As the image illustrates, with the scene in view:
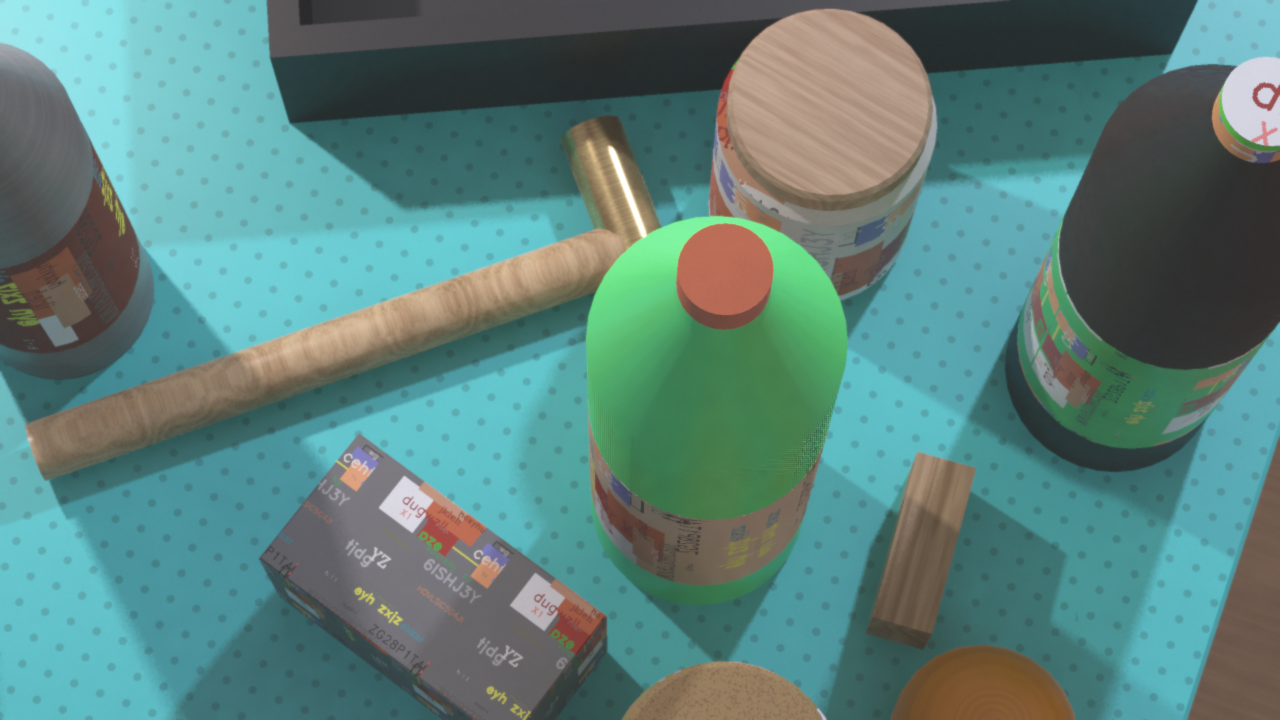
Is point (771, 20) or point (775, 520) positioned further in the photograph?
point (771, 20)

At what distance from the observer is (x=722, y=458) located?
978 millimetres

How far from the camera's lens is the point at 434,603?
44.39 inches

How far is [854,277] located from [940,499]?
99 mm

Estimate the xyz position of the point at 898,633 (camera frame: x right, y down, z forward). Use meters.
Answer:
(0.103, 0.109, 1.183)

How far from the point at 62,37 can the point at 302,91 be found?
12.0 cm

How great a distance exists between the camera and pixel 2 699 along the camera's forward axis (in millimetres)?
1191

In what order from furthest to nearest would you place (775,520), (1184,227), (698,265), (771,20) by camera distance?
(771,20) > (775,520) > (1184,227) > (698,265)

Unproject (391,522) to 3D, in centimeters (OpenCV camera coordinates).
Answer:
(-9.5, 6.2, 113.6)

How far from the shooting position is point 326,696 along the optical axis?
46.95 inches

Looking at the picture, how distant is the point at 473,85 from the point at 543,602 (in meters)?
0.236

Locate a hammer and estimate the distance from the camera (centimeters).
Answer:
[374,325], 120.9 centimeters

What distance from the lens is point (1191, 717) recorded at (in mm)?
2109

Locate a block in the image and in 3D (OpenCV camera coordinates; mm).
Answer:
[920, 551], at (112, 76, 1176)

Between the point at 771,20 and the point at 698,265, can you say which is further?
the point at 771,20

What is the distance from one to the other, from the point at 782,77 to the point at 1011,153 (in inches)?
6.58

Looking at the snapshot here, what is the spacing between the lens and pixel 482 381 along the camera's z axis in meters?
1.229

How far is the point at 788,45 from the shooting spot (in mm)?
1133

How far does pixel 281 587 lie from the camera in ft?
3.829
